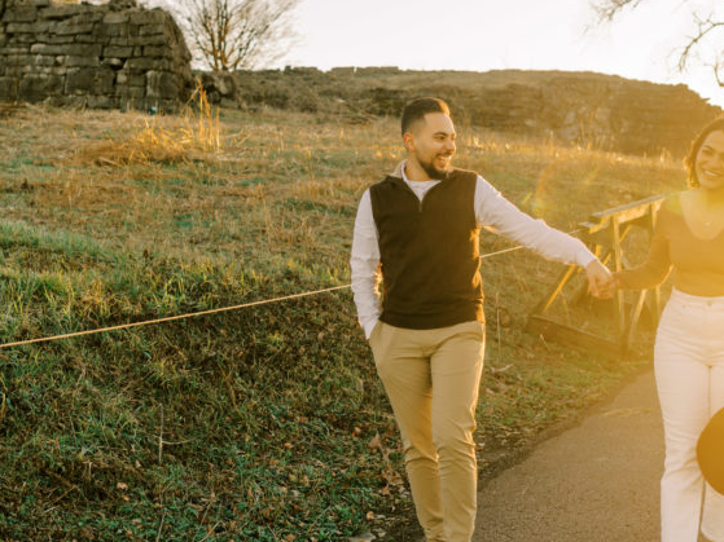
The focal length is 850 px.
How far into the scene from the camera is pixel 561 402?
6.98 m

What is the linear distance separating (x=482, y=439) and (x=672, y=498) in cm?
241

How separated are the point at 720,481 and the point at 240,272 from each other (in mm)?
4535

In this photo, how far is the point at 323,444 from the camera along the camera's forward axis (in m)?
5.66

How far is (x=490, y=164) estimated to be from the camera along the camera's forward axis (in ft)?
50.7

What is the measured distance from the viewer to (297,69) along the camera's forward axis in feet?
116

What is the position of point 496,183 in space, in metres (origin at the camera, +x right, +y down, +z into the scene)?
(2.22, -1.46, 13.94)

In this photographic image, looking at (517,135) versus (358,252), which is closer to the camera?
(358,252)

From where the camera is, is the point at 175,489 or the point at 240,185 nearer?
the point at 175,489

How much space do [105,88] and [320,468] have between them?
50.6 ft

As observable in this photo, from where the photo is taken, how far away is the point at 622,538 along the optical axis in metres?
4.46

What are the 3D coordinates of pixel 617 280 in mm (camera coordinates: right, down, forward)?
(1237, 40, 4143)

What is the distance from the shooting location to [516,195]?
1341 cm

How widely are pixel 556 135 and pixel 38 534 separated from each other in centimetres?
2986

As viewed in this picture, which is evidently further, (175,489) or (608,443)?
(608,443)

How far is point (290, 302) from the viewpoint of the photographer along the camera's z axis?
7042mm

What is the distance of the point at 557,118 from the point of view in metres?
33.0

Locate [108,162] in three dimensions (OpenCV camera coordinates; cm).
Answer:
(-355, -153, 1174)

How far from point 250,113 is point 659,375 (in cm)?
1843

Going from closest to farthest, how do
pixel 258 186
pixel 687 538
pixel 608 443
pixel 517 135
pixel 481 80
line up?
pixel 687 538, pixel 608 443, pixel 258 186, pixel 517 135, pixel 481 80

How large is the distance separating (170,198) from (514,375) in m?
4.77

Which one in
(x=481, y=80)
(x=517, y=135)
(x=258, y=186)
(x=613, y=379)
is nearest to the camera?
(x=613, y=379)

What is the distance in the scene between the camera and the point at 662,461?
557cm
